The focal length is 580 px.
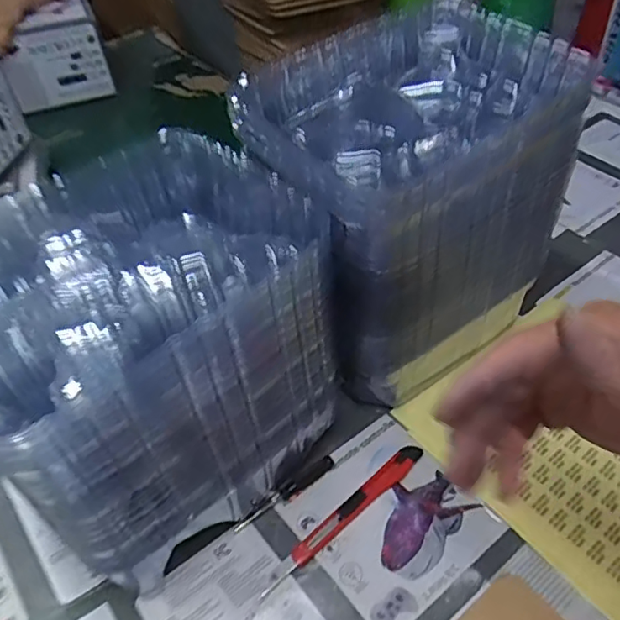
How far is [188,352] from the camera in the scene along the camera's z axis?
0.274 m

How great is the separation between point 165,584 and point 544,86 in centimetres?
44.2

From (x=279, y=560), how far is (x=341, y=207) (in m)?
0.241

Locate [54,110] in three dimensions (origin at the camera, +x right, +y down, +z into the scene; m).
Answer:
(-0.383, -0.298, 0.905)

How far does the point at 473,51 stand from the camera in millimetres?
448

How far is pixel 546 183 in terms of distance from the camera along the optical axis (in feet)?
1.302

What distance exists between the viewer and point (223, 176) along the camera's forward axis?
1.293 feet

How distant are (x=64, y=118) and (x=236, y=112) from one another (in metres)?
0.639

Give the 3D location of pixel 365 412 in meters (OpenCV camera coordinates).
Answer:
(0.047, 0.086, 0.478)

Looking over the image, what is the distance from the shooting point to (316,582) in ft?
1.238

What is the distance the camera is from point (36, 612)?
375 millimetres

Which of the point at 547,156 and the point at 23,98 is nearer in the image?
the point at 547,156

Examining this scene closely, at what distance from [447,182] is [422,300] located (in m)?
0.093

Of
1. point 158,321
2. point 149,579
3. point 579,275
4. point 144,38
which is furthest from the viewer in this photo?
point 144,38

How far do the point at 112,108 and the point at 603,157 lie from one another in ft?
2.386

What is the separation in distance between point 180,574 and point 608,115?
768mm

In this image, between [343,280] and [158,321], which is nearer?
[158,321]

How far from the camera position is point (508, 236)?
0.410m

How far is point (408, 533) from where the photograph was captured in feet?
1.307

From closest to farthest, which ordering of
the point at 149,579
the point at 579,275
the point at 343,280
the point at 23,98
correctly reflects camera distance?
the point at 343,280, the point at 149,579, the point at 579,275, the point at 23,98

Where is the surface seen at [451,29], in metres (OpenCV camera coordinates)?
(0.109, -0.215, 0.449)

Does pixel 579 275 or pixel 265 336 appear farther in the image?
pixel 579 275

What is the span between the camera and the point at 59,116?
912 mm
